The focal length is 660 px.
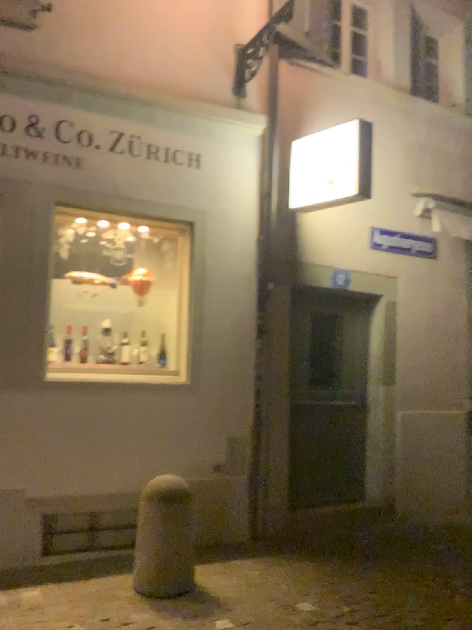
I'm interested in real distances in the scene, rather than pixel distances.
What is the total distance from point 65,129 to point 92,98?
1.09 ft

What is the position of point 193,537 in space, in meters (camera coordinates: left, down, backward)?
(0.31, 1.64, -4.87)

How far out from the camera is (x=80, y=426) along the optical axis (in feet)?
15.2

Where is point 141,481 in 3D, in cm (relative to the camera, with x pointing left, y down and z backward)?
(69, 122, -483)

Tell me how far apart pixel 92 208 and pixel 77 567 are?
251cm

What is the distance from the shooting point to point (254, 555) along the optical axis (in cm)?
487

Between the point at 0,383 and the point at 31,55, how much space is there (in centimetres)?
226

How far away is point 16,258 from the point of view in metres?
4.54

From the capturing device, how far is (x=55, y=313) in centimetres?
480

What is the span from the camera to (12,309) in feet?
14.9

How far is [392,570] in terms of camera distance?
461cm

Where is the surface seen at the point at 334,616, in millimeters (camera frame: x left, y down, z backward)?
(-568, 1740, -3800)

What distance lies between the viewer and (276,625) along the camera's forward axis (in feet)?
11.9

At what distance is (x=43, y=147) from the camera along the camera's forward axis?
183 inches

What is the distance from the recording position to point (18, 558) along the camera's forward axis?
14.5 ft
